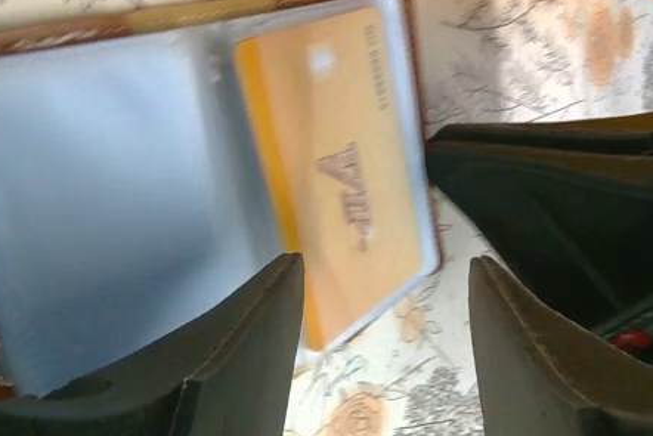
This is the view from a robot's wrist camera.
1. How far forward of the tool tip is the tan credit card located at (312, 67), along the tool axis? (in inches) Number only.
2
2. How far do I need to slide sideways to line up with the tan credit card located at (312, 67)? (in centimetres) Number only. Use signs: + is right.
-2
